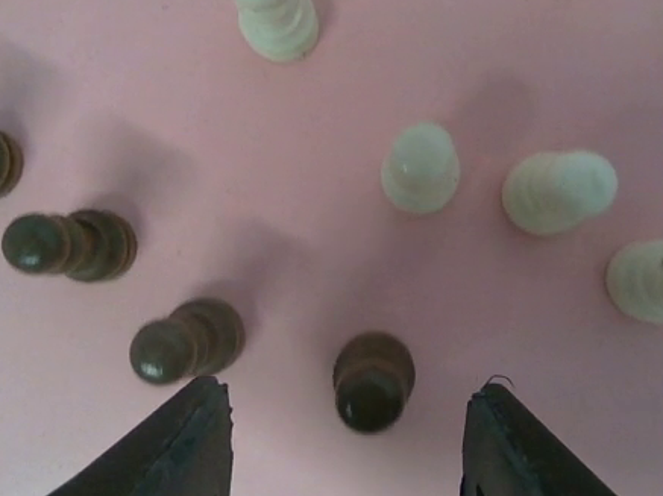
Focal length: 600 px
How far is it, along the gripper's heading, from the fingertips to the pink tray near x=17, y=14?
Answer:
Approximately 0.064 meters.
depth from camera for the dark brown pawn near x=199, y=340
Answer:
Approximately 0.102 meters.
how much do we shift the wrist sideways to center the fingers on the dark brown pawn near x=199, y=340
Answer:
0.027 meters to the left.
From the gripper's perspective, how far above or below its aim is the pink tray near x=17, y=14?
Answer:
0.053 meters up.
Horizontal alignment with the pink tray near x=17, y=14 requires moving which way, left or right?
Answer:
Left.
Robot, how far up or down in your own frame do you need to shift to line up with the dark brown pawn near x=199, y=340?
Answer:
0.007 meters up.
